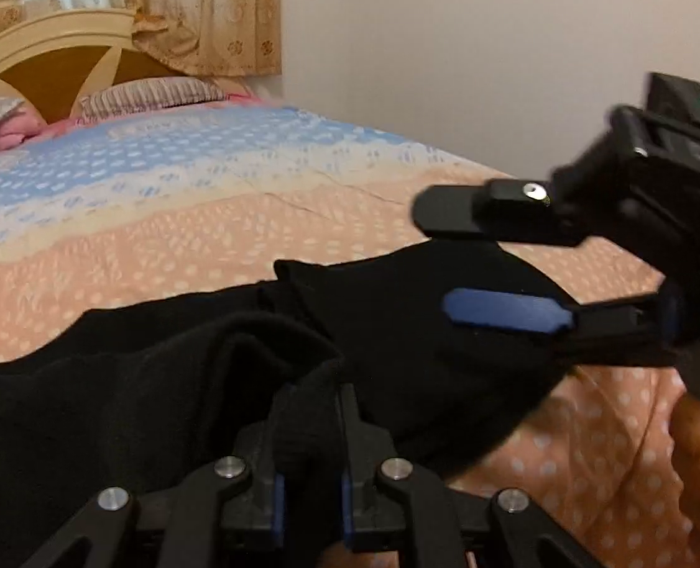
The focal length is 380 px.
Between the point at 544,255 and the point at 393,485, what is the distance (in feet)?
1.175

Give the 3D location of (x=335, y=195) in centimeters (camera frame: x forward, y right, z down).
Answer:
(45.2, -1.7, -10.7)

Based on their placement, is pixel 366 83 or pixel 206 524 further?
pixel 366 83

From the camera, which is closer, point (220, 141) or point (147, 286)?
point (147, 286)

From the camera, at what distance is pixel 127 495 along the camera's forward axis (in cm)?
6.2

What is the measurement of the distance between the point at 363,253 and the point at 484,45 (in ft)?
4.517

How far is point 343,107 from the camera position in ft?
6.748

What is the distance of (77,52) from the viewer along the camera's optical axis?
107.0 cm

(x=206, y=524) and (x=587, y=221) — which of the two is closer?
(x=206, y=524)

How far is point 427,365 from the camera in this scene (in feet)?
0.652

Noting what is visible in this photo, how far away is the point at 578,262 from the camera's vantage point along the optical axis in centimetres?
36.3

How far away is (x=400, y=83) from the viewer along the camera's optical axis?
64.07 inches

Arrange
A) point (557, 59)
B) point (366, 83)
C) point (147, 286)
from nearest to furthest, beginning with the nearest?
point (147, 286), point (557, 59), point (366, 83)

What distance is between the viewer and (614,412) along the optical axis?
21.1 cm

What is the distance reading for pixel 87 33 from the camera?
105.4cm

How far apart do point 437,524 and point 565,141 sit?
55.94 inches

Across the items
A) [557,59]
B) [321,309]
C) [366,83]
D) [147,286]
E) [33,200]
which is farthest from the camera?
[366,83]

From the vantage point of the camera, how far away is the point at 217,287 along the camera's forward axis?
24.9 centimetres

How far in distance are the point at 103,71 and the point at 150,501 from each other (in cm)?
179.2

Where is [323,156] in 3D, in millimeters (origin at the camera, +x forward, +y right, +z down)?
(621, -42, -218)

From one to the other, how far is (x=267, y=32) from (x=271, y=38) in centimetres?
4.1

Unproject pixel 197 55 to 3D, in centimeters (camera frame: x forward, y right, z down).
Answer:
(140.8, -66.6, -105.8)

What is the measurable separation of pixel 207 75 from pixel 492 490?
184.8 cm
